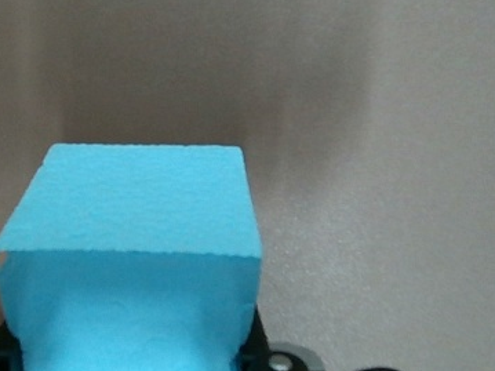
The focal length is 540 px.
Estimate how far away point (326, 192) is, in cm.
18.9
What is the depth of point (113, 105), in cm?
19.4
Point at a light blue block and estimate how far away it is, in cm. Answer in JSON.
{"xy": [127, 251], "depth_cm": 11.3}
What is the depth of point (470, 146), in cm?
17.8
